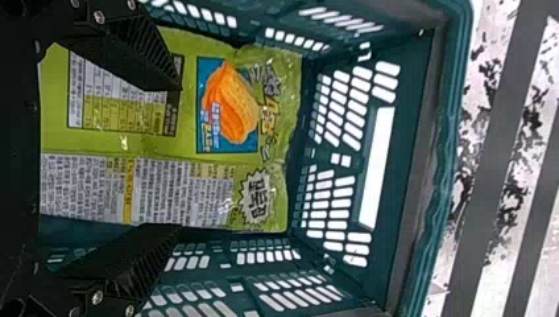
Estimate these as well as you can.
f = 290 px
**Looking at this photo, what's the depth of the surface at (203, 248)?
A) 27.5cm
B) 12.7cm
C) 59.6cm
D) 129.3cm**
A

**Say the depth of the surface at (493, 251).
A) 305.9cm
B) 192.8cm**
B

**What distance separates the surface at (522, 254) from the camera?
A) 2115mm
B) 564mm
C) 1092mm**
A

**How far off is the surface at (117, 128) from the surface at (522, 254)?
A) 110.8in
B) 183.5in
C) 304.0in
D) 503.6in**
A

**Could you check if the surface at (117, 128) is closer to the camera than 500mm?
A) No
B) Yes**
B

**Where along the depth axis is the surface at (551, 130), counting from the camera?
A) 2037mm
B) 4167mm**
A

